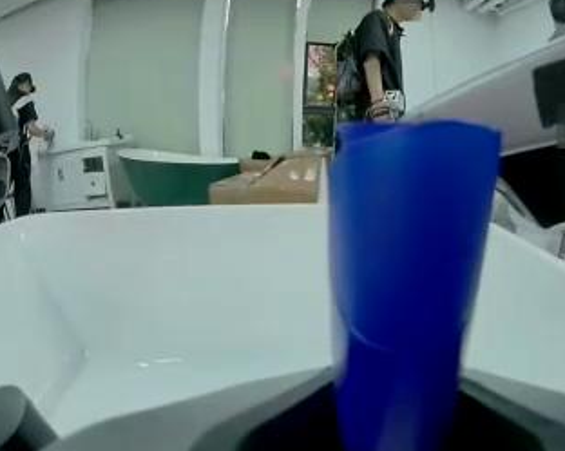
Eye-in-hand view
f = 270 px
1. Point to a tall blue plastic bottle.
<406, 316>
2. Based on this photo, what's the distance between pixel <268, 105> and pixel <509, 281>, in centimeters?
311.4 centimetres.
